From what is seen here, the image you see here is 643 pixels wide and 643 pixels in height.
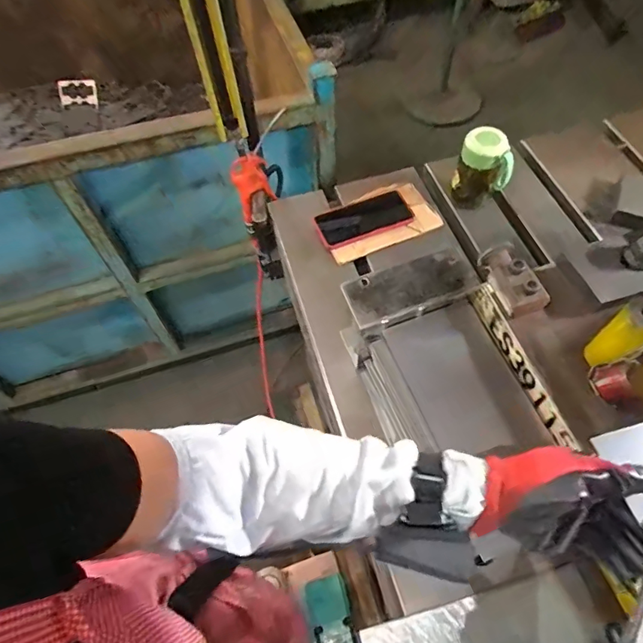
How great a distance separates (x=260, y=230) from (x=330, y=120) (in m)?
0.325

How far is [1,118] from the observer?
1582 mm

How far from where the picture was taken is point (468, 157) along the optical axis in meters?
0.729

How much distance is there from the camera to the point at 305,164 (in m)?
1.096

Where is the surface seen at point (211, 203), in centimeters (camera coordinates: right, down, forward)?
(-28.2, -30.2, 118.9)

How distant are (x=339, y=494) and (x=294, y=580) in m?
1.088

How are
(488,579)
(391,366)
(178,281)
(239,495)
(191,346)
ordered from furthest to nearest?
(191,346)
(178,281)
(391,366)
(488,579)
(239,495)

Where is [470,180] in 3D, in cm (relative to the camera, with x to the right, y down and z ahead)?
(25.3, -23.9, 78.3)

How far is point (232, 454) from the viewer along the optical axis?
0.350m

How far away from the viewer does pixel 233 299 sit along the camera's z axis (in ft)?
5.044

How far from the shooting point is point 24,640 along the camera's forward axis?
0.659 ft

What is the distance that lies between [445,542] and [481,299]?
337 mm

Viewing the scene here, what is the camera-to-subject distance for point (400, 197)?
2.698 ft

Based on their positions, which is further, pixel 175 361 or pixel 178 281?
pixel 175 361

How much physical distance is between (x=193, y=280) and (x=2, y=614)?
4.028 ft

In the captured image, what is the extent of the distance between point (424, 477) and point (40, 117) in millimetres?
1971

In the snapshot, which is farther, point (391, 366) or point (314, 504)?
point (391, 366)

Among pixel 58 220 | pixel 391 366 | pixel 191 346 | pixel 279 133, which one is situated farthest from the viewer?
pixel 191 346

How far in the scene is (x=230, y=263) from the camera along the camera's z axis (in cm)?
136.1

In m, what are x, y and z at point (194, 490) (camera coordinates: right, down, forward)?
(-0.085, 0.113, 0.310)

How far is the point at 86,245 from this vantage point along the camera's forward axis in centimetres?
119.3

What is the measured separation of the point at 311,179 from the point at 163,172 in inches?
13.60

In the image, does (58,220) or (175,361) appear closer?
(58,220)
